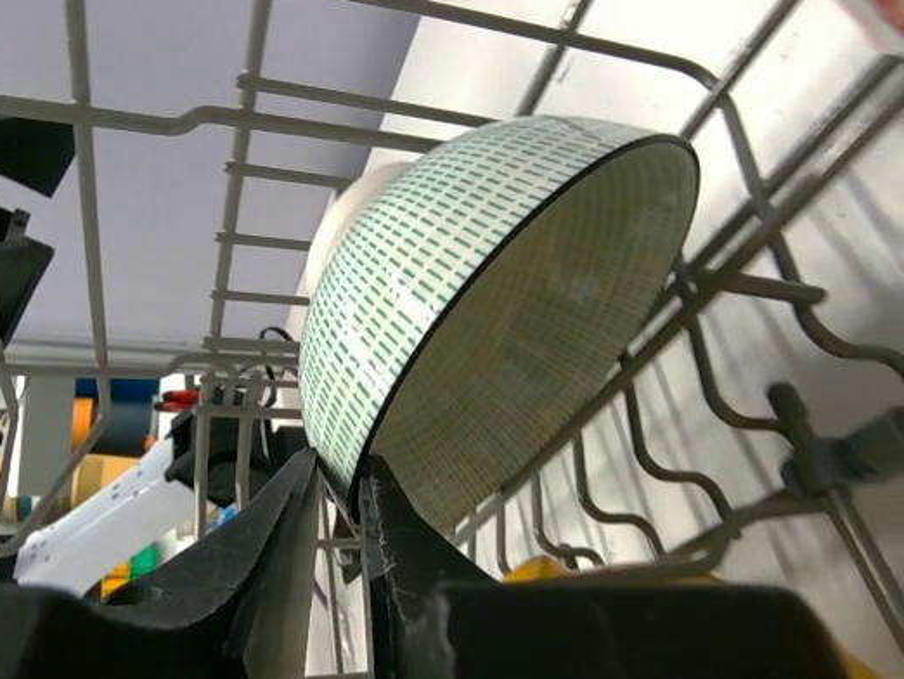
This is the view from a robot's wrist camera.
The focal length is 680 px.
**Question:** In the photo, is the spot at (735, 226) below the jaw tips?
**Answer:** No.

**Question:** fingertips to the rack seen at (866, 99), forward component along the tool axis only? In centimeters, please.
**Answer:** 5.5 centimeters.

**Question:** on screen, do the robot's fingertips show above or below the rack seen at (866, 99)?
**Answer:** Below.

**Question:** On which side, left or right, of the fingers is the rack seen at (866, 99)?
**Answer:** Right.

